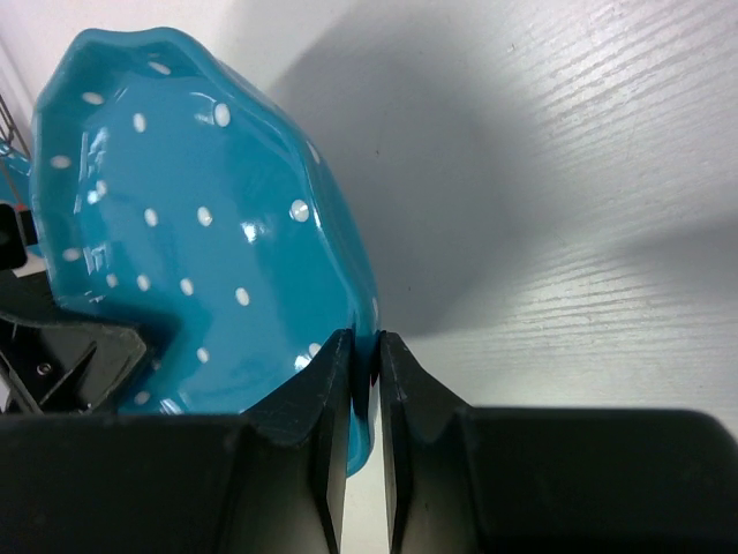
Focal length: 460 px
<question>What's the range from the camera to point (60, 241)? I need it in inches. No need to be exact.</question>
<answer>approximately 9in</answer>
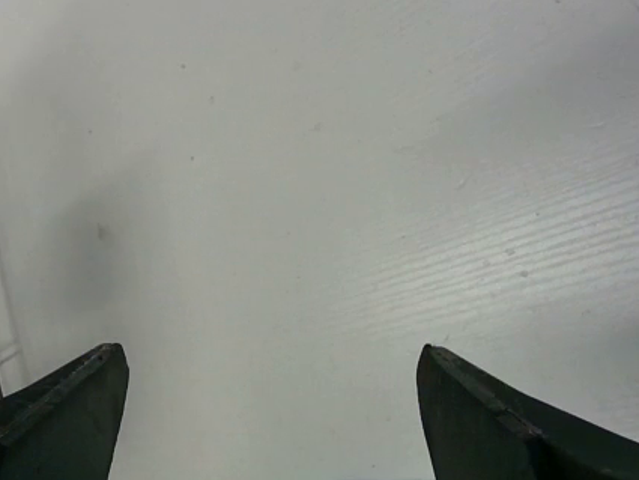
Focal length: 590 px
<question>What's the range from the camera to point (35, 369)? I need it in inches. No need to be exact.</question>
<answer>approximately 19in</answer>
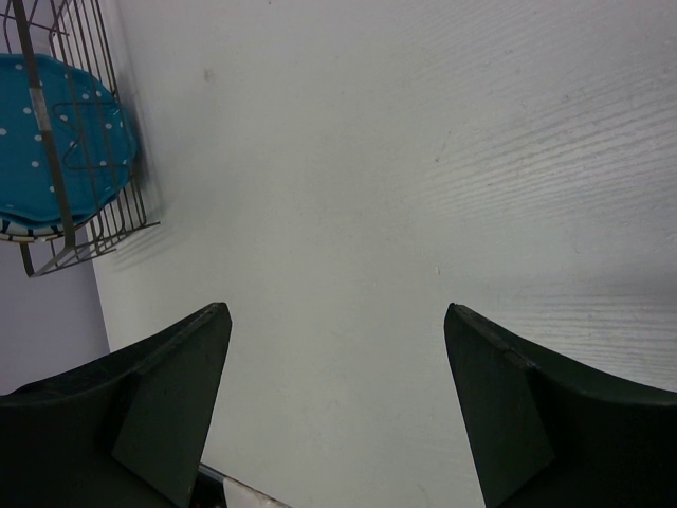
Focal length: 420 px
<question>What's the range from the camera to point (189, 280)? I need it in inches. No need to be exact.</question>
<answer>approximately 20in</answer>
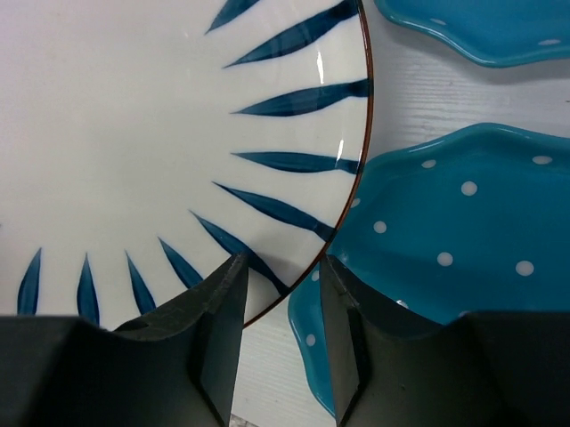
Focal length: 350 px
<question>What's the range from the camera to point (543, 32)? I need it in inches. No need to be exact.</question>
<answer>approximately 6in</answer>
